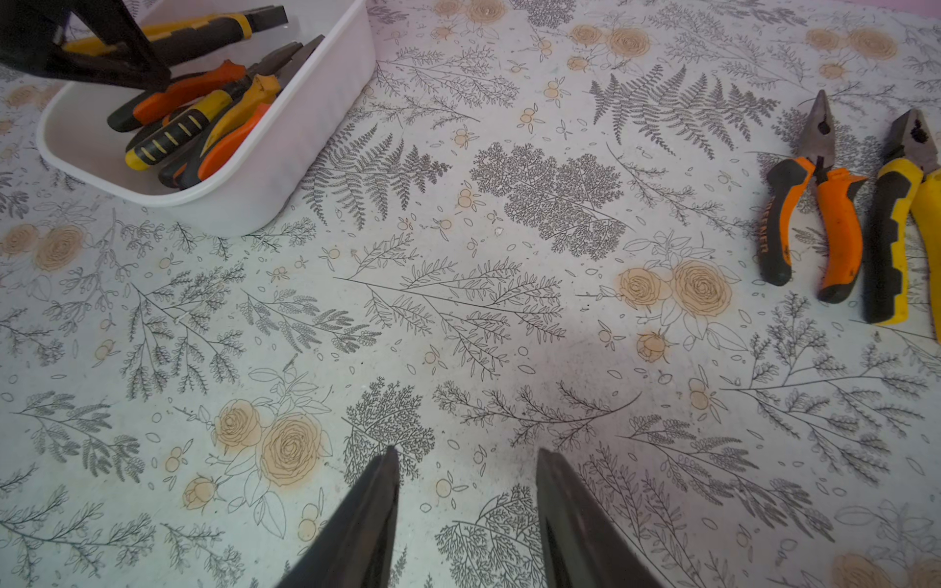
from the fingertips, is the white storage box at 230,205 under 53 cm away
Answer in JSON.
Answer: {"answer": true}
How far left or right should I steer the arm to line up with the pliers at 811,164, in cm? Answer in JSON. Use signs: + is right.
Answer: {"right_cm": 24.8}
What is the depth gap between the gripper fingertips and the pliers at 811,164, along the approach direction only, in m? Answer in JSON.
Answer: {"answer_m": 0.188}
